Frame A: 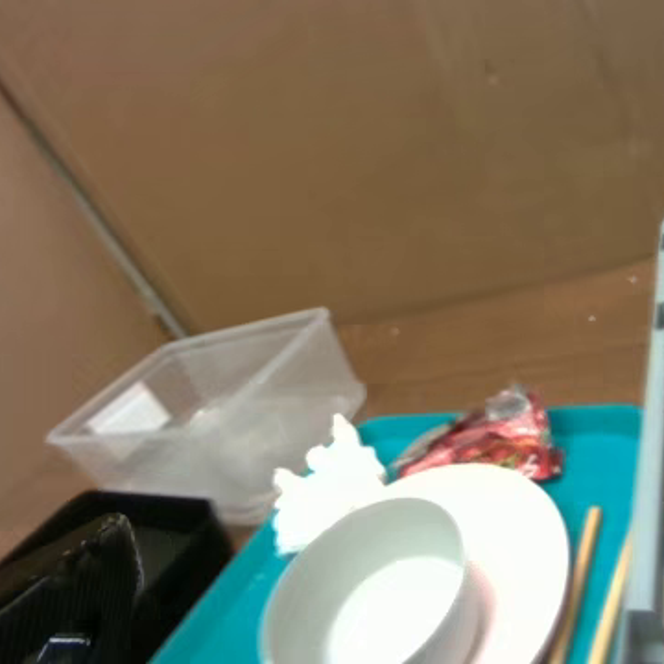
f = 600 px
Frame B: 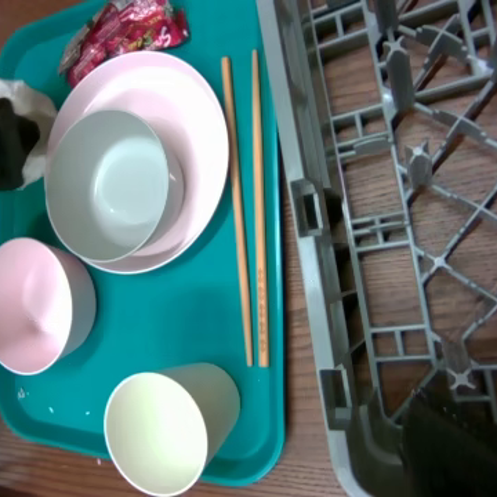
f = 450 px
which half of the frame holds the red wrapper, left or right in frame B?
Left.
